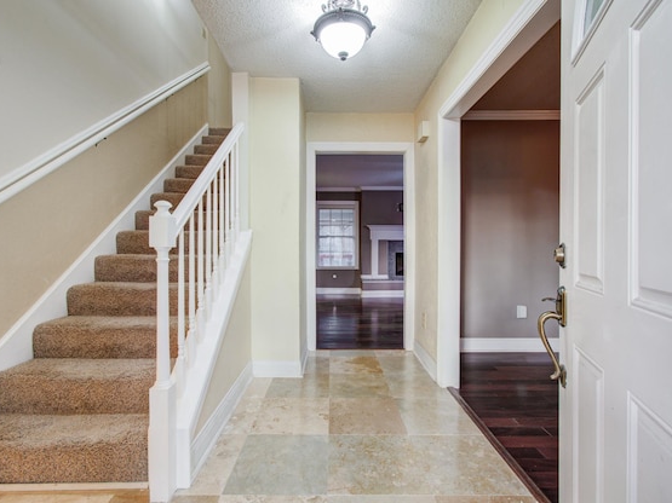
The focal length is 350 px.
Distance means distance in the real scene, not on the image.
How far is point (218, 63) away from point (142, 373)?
495 centimetres

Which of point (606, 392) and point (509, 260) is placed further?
point (509, 260)

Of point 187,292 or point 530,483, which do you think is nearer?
point 530,483

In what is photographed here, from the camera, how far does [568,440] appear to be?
102 centimetres

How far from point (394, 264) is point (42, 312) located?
22.0 feet

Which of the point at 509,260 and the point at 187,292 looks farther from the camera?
the point at 509,260

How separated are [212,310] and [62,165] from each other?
1.25 meters

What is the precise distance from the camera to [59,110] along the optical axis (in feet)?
6.98

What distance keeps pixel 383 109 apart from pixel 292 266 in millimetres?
1794

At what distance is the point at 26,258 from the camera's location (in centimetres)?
190

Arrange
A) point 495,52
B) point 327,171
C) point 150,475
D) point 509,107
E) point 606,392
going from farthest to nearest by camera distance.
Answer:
1. point 327,171
2. point 509,107
3. point 495,52
4. point 150,475
5. point 606,392

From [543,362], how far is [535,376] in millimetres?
439

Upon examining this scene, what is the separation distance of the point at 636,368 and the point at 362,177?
6.47m

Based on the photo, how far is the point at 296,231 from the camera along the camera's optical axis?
282cm

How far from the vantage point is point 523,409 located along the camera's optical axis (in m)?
2.34

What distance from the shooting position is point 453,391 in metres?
2.50

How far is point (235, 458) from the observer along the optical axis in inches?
66.7

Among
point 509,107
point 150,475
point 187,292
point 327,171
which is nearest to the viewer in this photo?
point 150,475

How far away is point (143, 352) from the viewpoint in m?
1.90

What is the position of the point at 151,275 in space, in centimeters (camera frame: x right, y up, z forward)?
(-126, -16, 240)

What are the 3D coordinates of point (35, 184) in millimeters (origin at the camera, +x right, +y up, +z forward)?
(-1674, 375, 1943)

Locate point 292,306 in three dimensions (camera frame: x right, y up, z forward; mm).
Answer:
(-351, -443, 2821)

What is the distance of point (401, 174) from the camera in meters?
6.63
